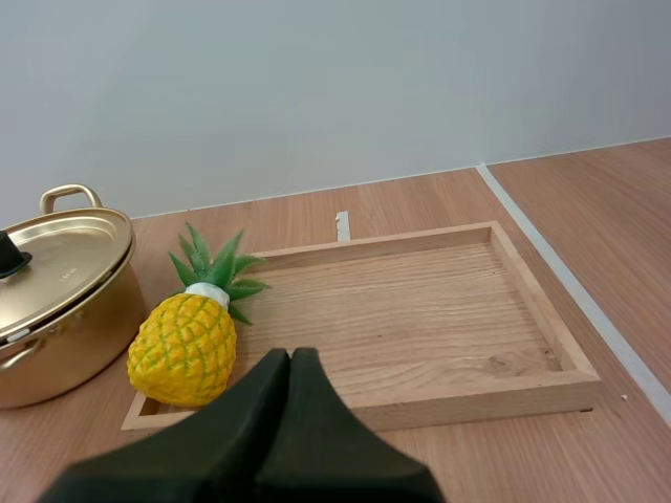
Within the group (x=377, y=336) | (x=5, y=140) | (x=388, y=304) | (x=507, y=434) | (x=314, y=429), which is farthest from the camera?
(x=5, y=140)

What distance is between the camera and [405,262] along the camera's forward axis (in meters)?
0.33

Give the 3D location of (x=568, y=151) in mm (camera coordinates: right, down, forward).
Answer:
(264, -120, 462)

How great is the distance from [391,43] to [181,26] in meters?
0.20

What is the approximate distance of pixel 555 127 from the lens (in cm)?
44.4

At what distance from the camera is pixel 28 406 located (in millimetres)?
281

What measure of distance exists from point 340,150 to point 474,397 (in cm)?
31.6

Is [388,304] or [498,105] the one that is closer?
[388,304]

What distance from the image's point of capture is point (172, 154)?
0.45m

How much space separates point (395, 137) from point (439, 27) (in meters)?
0.11

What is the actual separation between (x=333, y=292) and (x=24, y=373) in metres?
0.21

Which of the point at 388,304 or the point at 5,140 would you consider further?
the point at 5,140

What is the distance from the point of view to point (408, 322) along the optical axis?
279 millimetres

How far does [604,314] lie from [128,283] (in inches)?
13.20

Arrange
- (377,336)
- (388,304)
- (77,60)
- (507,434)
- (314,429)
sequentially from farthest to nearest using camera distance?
(77,60) → (388,304) → (377,336) → (507,434) → (314,429)

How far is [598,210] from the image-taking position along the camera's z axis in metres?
0.36

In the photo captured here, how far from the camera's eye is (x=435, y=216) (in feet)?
1.30

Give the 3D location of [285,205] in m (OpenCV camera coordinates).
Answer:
(-0.060, -0.057, 0.464)

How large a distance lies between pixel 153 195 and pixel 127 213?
0.147 ft

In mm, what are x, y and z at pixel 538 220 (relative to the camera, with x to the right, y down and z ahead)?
(180, -32, 364)

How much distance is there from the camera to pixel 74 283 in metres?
0.27

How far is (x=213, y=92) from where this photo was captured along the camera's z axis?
41.0 cm

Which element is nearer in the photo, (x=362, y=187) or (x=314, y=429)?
(x=314, y=429)
